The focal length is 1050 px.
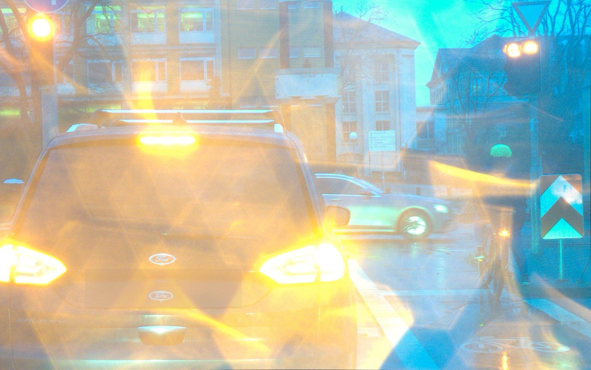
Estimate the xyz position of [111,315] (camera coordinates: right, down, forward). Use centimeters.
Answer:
(-81, 59, 468)

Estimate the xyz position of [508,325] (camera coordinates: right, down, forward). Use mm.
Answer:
(2518, 1672, 12355)

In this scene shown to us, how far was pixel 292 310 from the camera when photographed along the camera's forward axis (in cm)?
476

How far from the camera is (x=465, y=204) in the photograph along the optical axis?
12576 millimetres

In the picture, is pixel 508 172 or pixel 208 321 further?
pixel 508 172

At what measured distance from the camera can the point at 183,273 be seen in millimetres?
4747

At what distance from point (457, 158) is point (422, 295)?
1.68m

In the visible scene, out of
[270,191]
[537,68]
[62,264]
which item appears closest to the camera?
[62,264]

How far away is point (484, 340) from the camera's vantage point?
40.5 feet

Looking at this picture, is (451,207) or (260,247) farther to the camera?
(451,207)

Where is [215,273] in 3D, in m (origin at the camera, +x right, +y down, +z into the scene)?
(-0.35, 0.41, 4.74)

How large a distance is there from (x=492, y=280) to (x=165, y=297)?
329 inches

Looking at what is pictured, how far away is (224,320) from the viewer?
4.69 metres

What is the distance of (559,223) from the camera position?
12394 millimetres

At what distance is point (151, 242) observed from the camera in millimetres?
4739

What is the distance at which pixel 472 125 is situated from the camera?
41.1 ft

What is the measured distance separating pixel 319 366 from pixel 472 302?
7.98m

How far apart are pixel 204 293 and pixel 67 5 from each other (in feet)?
28.1

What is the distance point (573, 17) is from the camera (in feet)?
50.3

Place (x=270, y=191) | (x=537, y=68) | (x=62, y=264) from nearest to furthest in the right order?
1. (x=62, y=264)
2. (x=270, y=191)
3. (x=537, y=68)

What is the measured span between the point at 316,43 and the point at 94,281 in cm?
7440

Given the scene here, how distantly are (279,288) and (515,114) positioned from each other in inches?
325
